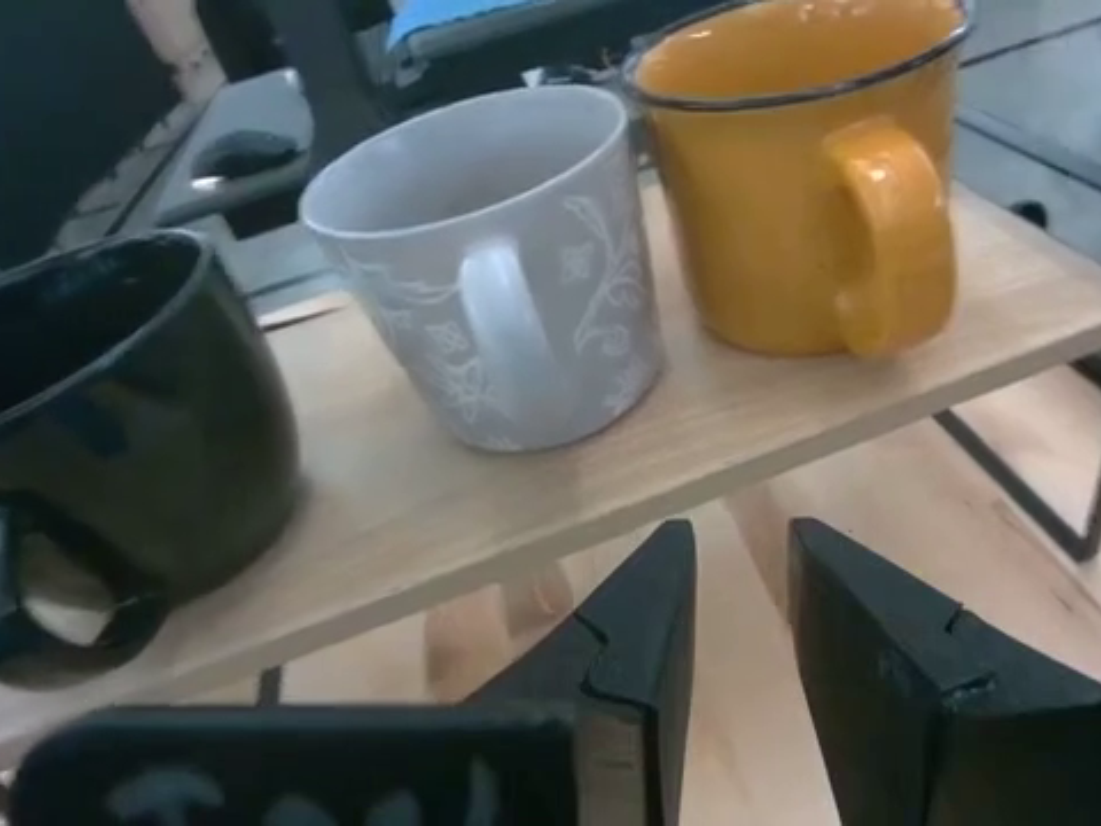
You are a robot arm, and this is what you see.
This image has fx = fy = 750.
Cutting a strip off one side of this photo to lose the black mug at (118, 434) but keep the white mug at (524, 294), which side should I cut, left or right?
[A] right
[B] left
[B] left
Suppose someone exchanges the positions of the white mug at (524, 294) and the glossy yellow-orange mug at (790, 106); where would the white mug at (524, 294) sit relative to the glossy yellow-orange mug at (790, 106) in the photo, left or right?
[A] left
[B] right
[B] right
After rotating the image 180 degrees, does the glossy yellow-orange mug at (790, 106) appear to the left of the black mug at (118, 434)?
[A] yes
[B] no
[A] yes
